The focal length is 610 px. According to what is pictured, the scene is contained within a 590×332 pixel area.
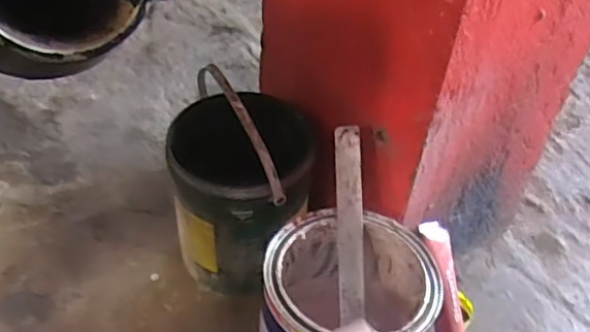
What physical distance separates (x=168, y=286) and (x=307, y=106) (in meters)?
0.296

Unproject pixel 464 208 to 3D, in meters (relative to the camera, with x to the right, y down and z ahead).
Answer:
(0.214, 0.054, 0.771)

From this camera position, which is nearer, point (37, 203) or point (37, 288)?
point (37, 288)

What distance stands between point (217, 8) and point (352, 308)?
0.904 meters

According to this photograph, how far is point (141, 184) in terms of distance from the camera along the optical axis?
3.028 feet

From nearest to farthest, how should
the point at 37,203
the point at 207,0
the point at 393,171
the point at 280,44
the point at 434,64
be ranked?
the point at 434,64
the point at 393,171
the point at 280,44
the point at 37,203
the point at 207,0

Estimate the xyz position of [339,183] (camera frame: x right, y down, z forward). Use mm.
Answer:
(46, 17, 624)

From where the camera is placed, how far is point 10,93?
1.074 meters

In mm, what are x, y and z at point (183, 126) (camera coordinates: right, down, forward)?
(-133, -47, 725)

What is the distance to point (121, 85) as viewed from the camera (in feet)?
3.624

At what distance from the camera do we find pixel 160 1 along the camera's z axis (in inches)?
52.88

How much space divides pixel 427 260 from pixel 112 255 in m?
0.446

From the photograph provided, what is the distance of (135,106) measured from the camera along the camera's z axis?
42.09 inches

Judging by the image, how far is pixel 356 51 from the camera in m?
0.641

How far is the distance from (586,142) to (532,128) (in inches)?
18.83

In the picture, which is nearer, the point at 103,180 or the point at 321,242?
the point at 321,242

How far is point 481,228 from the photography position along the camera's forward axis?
0.844m

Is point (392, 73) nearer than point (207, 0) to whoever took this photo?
Yes

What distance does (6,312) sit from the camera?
0.749 metres

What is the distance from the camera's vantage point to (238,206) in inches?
26.23

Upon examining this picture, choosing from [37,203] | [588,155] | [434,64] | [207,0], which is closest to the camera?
[434,64]

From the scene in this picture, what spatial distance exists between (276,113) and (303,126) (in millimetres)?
49

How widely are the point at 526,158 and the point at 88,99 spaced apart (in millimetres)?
726
